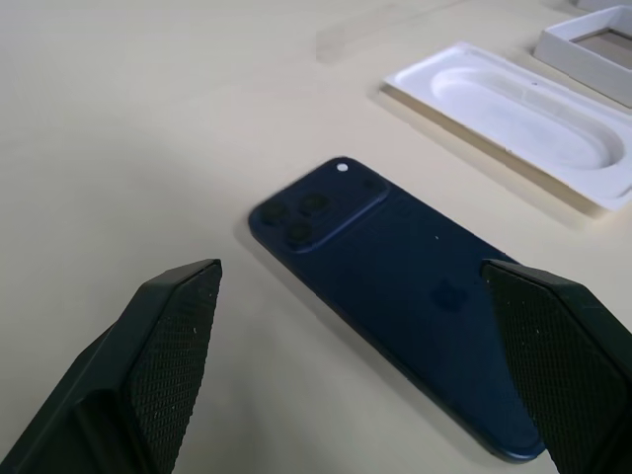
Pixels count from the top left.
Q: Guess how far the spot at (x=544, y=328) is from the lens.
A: 7.4 cm.
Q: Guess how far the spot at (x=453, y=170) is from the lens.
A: 21.9 cm.
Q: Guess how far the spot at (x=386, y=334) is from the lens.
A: 15.2 cm.
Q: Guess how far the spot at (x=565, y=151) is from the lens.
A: 22.6 cm.
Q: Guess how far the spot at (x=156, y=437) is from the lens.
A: 6.4 cm.
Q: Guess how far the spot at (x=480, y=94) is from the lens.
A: 26.5 cm.
